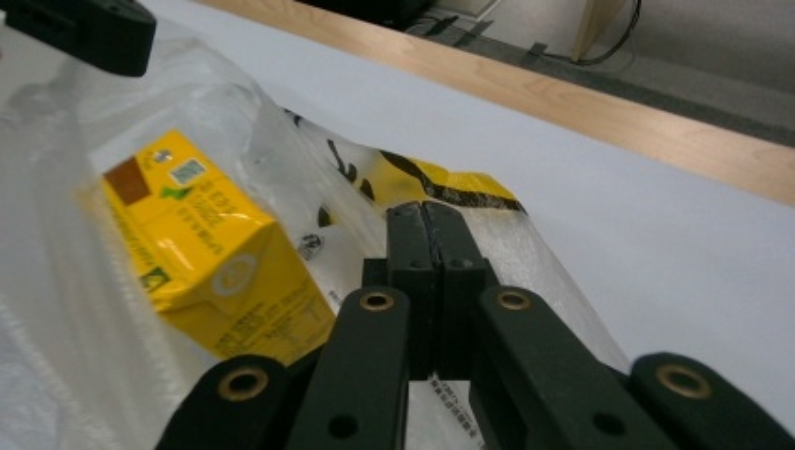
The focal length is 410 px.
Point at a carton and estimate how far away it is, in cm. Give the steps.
Position in the image: (197, 254)
Endpoints: (150, 298), (274, 217)
Apparent size = √((274 − 150)² + (298 − 217)²) = 148 px
Real size ≈ 3.8 cm
Depth = focal length × real size ÷ apparent size = 410 × 3.8 ÷ 148 = 10.5 cm
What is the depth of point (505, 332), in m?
0.064
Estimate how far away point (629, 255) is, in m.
0.216
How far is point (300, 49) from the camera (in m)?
0.372
